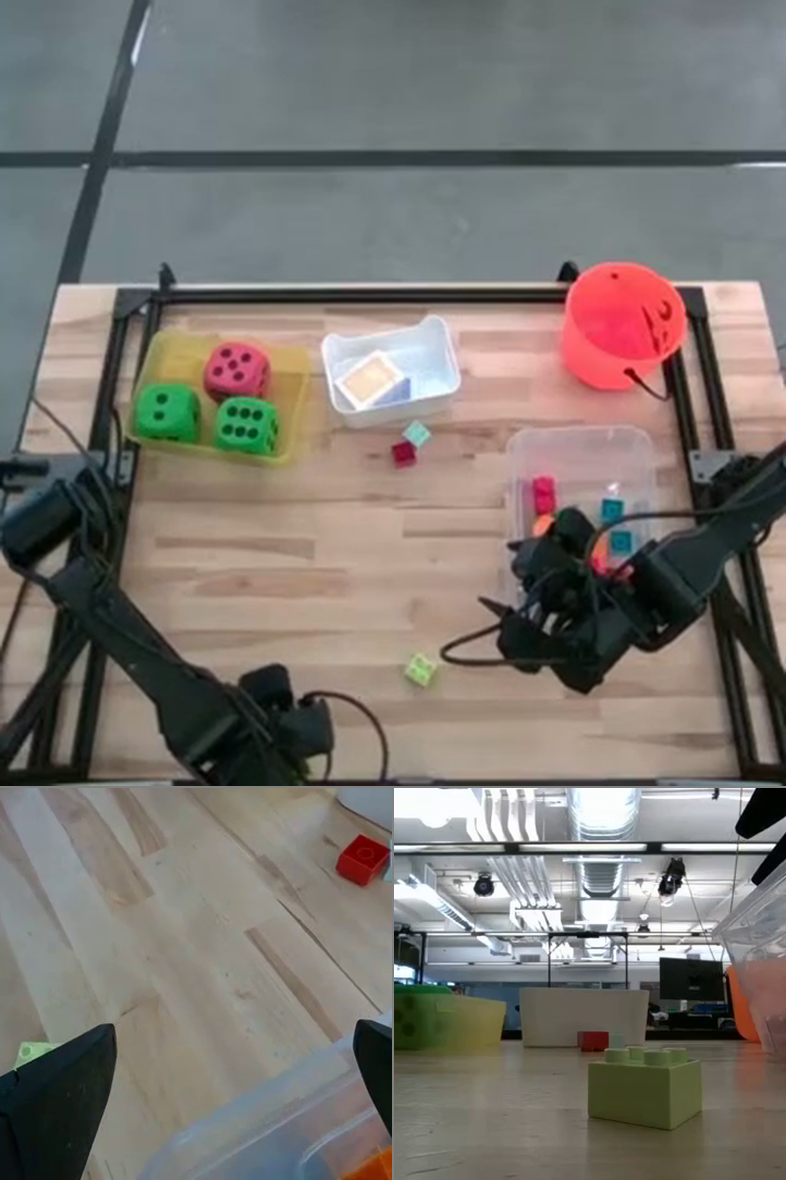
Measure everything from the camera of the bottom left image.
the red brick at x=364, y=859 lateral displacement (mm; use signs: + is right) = 120
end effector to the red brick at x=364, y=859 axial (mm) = 224
